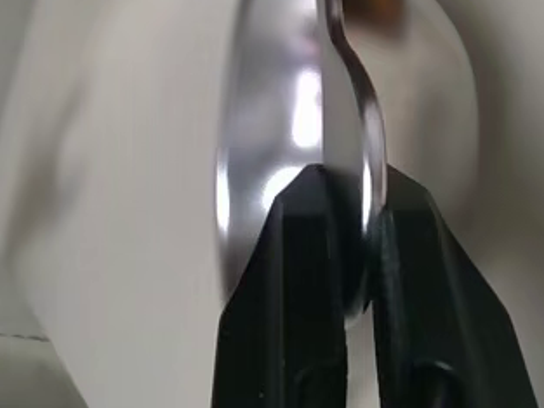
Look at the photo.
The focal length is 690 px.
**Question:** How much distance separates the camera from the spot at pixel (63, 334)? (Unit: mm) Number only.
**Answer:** 459

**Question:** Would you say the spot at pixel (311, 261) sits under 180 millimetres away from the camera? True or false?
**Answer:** True

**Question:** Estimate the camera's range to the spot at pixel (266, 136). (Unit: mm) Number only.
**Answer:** 212

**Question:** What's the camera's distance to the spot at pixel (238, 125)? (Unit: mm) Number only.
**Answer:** 216

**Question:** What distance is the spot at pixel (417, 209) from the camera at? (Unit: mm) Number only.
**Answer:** 88

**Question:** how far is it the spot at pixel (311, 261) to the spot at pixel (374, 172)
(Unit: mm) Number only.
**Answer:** 15

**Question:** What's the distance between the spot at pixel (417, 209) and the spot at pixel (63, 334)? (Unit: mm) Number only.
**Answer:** 410

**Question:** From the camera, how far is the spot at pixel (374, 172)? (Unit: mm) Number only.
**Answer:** 89

